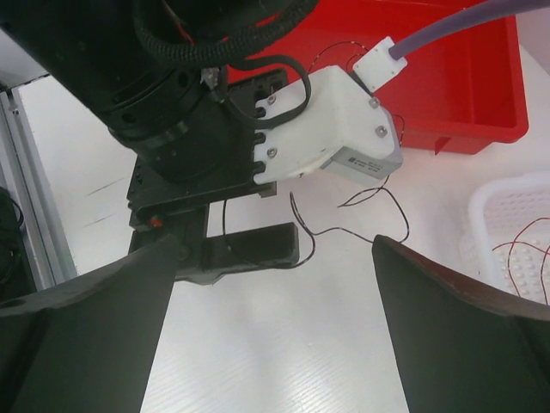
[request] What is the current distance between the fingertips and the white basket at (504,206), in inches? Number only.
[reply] 12.6
